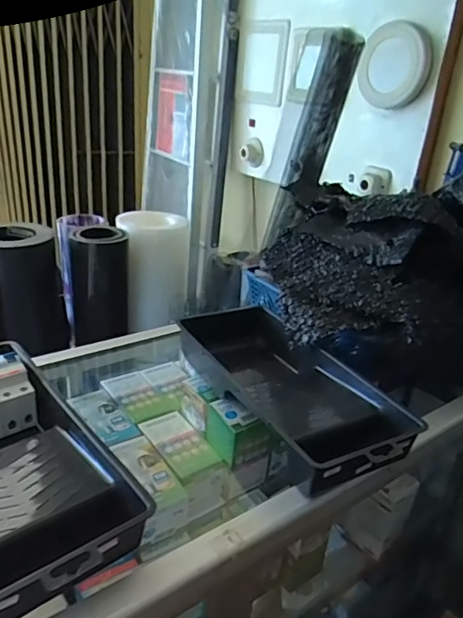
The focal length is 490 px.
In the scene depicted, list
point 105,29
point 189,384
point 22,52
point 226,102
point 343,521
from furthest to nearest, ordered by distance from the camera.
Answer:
point 105,29 → point 22,52 → point 226,102 → point 343,521 → point 189,384

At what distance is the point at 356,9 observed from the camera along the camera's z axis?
59.53 inches

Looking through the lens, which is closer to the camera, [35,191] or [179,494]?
[179,494]

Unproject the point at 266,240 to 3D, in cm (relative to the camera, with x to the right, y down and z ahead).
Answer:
(7.9, -15.4, 110.4)

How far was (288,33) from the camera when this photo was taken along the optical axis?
1.689 m

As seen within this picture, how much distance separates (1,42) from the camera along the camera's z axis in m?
2.173

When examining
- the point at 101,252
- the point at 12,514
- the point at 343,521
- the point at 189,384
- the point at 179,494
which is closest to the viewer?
the point at 12,514

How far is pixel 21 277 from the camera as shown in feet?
4.621

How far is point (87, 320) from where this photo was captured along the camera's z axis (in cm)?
156.3

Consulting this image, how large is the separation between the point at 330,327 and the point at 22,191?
224.2 centimetres

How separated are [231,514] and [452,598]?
0.843m

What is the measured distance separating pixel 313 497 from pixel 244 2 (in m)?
1.873

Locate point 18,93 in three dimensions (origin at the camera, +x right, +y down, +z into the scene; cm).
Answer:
(-99.7, -101.2, 230.7)

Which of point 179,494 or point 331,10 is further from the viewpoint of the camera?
point 331,10

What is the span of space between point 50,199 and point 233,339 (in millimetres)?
2103

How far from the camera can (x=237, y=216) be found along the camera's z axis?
209.6 centimetres

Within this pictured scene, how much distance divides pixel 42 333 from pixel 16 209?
4.023 ft

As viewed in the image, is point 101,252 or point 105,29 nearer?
point 101,252

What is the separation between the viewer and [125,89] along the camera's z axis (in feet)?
8.627

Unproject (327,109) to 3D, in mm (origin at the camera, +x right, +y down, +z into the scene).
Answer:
(196, -410, 1010)

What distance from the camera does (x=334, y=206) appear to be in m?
0.852

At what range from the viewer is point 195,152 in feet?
6.525

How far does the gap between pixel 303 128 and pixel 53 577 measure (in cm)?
95.6
